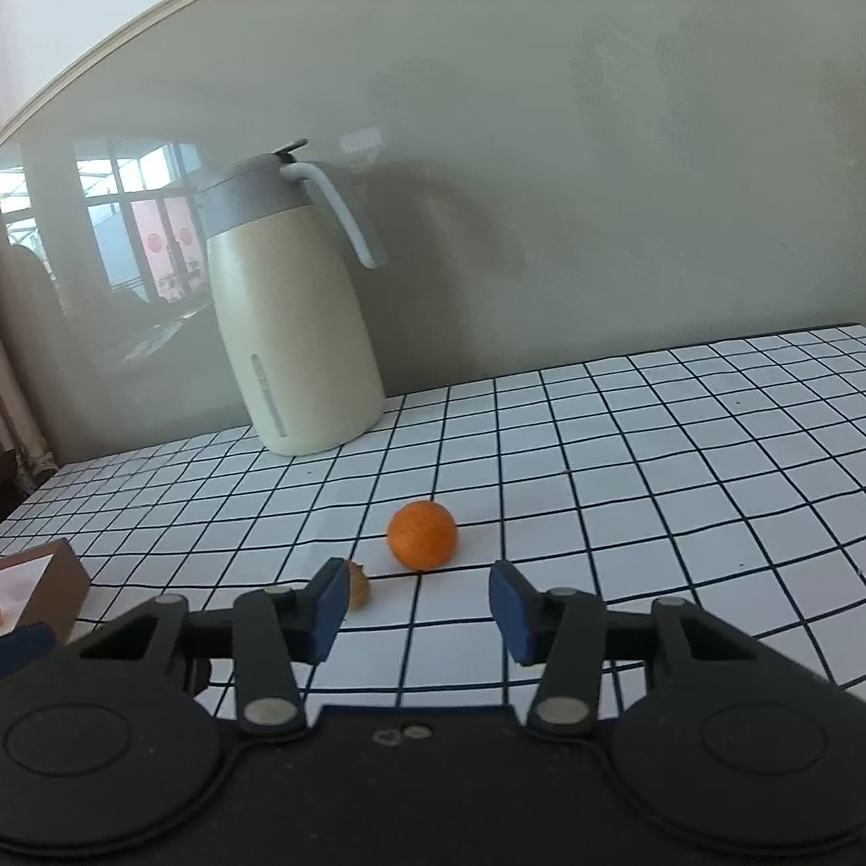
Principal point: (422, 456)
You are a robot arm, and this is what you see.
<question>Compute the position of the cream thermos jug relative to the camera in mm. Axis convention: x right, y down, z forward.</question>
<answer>[-108, -108, 400]</answer>
